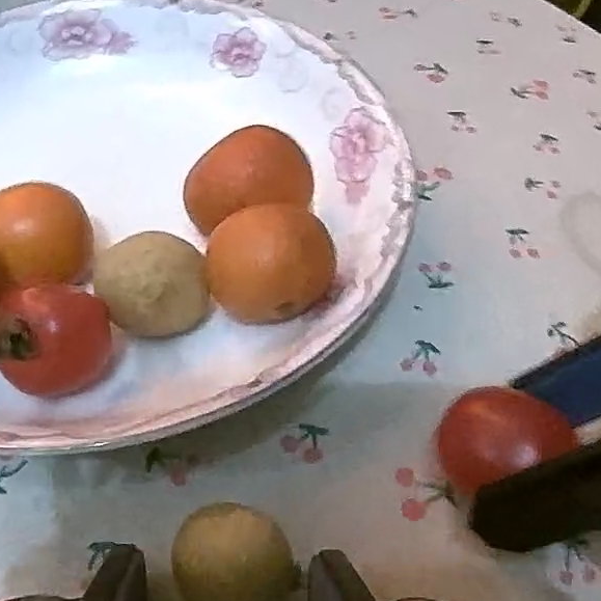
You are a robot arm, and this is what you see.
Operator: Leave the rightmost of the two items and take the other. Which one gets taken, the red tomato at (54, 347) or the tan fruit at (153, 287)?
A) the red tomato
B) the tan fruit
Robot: A
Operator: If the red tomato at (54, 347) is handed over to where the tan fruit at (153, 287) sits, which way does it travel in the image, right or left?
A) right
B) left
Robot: A
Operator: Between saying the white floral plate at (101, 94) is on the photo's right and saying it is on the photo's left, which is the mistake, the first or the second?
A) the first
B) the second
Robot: A
